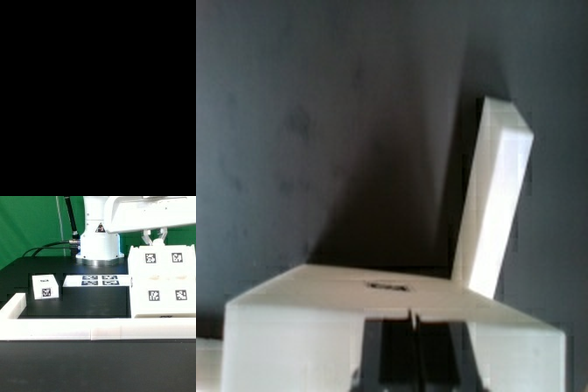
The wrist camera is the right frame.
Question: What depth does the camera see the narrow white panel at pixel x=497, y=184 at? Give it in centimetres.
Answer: Roughly 17.6cm from the viewpoint.

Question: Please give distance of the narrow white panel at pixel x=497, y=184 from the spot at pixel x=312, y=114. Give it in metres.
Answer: That's roughly 0.124m.

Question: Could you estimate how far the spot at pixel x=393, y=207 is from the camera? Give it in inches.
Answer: It's 8.3in away.

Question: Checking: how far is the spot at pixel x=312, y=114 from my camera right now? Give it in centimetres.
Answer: Close to 18.5cm.

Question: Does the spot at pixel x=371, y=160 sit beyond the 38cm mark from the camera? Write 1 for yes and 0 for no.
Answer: 0

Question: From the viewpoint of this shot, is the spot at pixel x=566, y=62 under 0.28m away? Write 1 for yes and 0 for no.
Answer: 1

